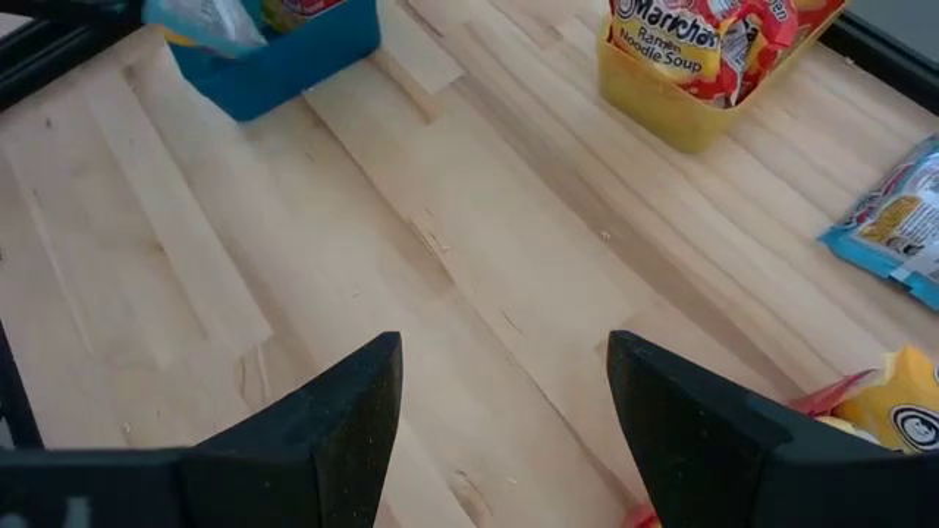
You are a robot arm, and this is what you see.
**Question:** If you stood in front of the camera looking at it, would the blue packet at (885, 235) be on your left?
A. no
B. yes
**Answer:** B

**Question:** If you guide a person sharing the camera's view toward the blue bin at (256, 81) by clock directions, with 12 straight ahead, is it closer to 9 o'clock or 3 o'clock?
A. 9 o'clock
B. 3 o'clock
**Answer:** A

